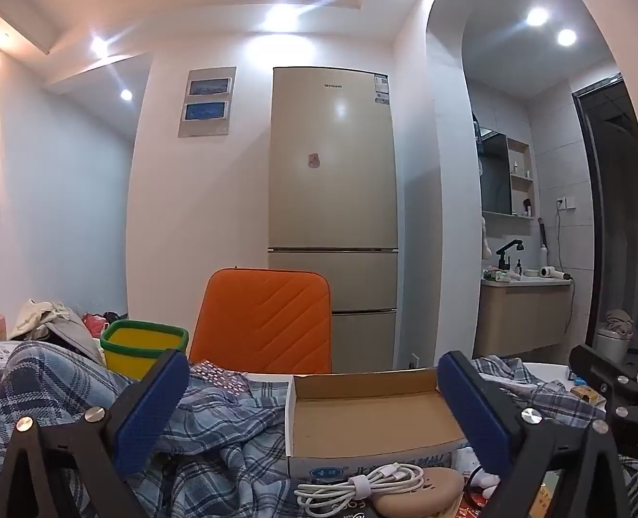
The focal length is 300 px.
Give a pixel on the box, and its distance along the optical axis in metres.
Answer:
(374, 418), 0.355 metres

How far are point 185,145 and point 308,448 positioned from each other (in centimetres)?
174.9

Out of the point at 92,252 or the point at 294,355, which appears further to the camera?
the point at 92,252

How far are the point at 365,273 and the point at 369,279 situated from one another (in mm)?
27

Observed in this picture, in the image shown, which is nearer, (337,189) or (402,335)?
(337,189)

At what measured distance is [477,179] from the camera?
129.9 centimetres

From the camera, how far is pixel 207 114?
1.57 meters

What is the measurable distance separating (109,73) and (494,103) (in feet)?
10.33

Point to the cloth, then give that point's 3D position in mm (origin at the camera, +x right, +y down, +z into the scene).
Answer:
(215, 473), at (-99, 208, 217)

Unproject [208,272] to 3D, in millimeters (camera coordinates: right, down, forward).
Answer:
(-631, 78, 1602)

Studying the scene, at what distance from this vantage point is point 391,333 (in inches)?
46.85

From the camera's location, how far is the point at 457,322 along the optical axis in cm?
130.4

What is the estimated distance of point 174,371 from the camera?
0.09 m

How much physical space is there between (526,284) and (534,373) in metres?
1.13

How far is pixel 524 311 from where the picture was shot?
52.51 inches

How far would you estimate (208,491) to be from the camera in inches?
7.50

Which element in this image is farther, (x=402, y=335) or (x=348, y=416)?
(x=402, y=335)

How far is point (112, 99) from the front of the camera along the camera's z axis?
2046 mm

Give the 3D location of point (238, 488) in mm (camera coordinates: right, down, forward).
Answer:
(-67, 195, 189)

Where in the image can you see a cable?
[360,486]
